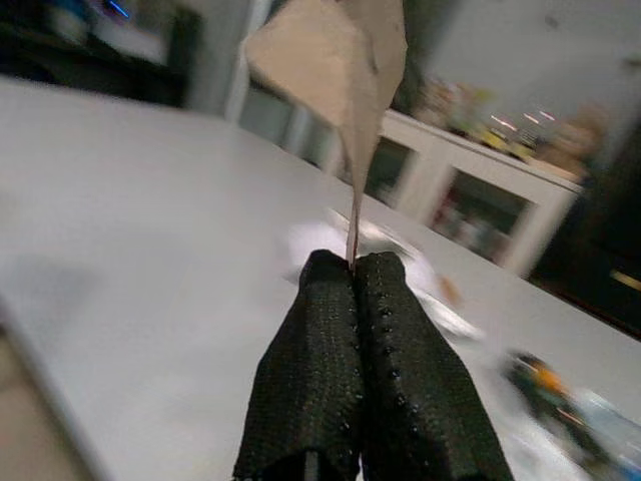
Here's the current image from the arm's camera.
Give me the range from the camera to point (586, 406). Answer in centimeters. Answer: Roughly 37.4cm.
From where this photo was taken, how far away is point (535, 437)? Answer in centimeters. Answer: 31.3cm, roughly.
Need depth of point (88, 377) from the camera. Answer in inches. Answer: 9.4in.
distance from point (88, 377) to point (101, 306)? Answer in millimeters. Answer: Straight line: 69mm.
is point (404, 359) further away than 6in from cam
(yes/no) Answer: No.
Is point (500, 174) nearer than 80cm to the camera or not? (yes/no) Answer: No.
